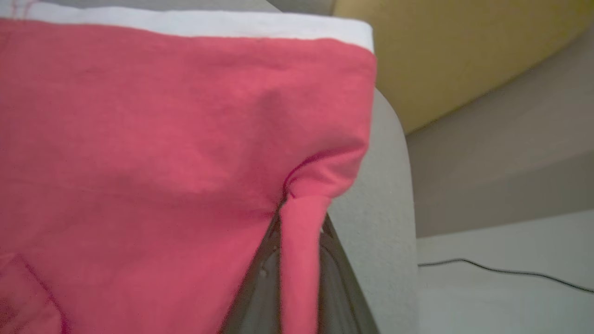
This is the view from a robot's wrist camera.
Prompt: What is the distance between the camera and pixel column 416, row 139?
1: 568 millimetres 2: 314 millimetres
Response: 1

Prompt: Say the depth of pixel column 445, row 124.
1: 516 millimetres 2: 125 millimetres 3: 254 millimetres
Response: 1

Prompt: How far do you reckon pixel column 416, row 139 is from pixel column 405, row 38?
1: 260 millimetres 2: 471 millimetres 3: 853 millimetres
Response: 1

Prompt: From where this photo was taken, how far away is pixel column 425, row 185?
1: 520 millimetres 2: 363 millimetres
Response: 1

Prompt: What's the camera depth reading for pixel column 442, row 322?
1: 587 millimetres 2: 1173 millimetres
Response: 1

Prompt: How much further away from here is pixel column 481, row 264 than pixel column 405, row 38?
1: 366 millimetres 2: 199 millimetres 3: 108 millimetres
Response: 2

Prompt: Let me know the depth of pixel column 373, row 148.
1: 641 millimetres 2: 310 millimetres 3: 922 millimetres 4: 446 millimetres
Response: 2

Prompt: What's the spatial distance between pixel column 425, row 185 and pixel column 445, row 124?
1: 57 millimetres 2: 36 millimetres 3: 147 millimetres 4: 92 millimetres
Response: 3

